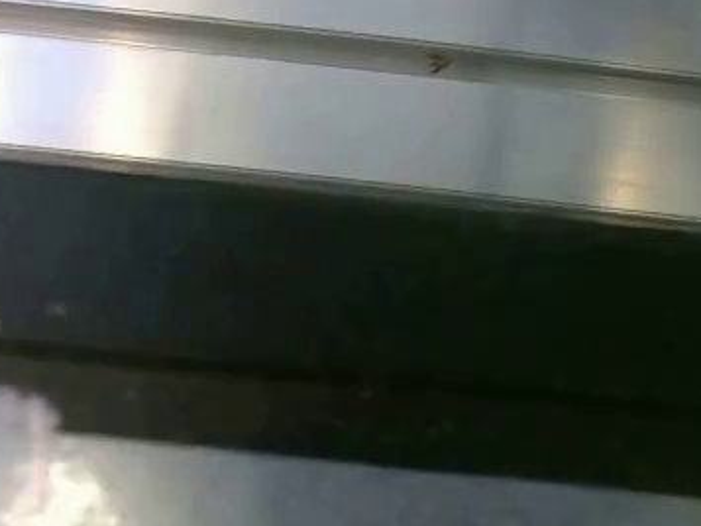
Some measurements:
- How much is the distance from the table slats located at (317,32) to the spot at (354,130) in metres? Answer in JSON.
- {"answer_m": 0.029}
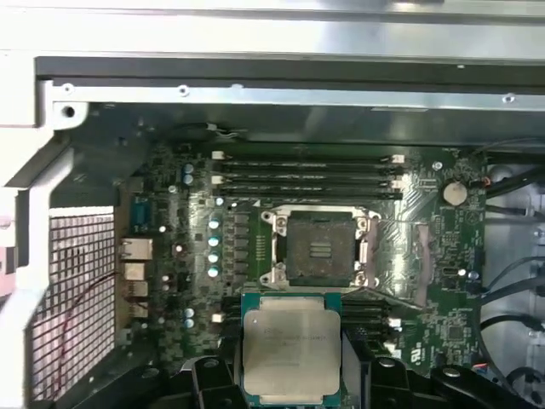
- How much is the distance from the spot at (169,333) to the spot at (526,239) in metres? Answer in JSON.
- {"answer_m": 0.339}
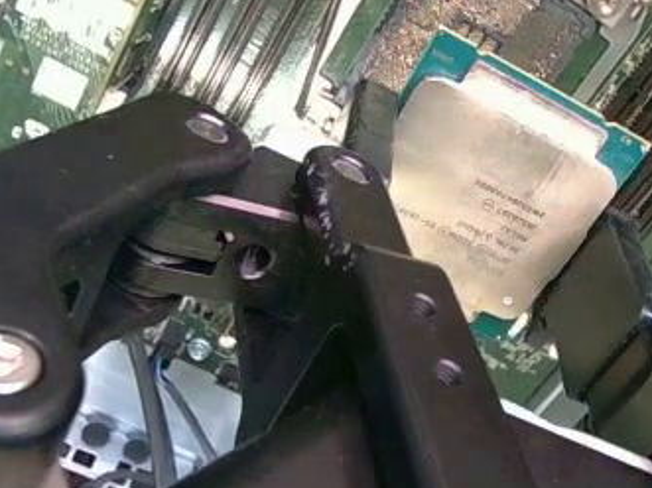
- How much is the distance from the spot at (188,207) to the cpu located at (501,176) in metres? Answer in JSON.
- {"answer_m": 0.061}
